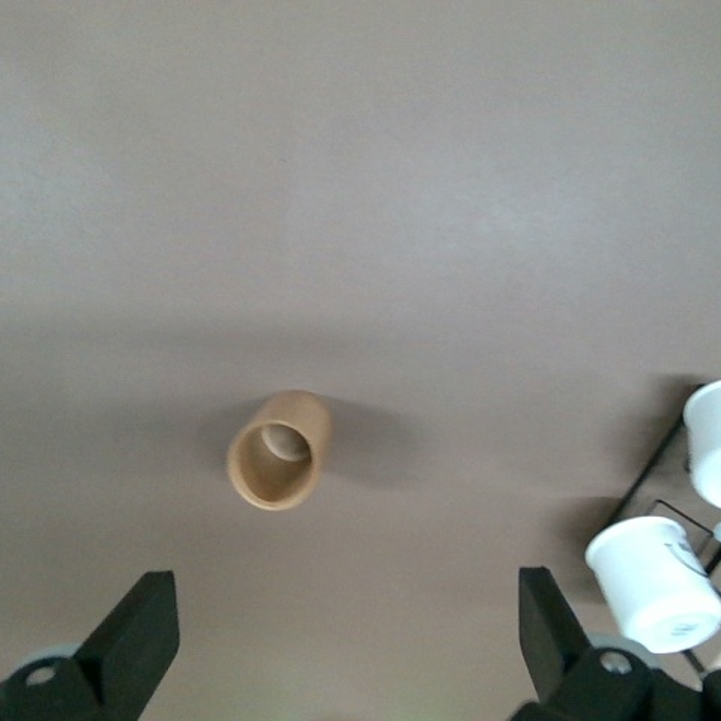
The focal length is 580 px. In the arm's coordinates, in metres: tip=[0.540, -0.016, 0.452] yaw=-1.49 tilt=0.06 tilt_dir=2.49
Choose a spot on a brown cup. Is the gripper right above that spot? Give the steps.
Brown cup: at (280, 451)
Going straight down, the gripper lands at: (391, 350)
Offset right in the image ≈ -0.115 m
Offset up in the image ≈ -0.099 m
Image right, in the arm's axes = (cos(yaw), sin(yaw)) = (cos(-1.49), sin(-1.49)) = (0.081, -0.997)
Image up, in the arm's axes = (-sin(yaw), cos(yaw)) = (0.997, 0.081)
Move = offset right × image right + offset up × image up = -0.115 × (0.081, -0.997) + (-0.099) × (0.997, 0.081) = (-0.108, 0.107) m
Target = tip + move = (0.540, -0.016) + (-0.108, 0.107) = (0.432, 0.091) m
Length of the move = √((-0.108)² + 0.107²) = 0.152 m
Lined up (within 0.02 m)? 0.152 ≥ 0.02, so no
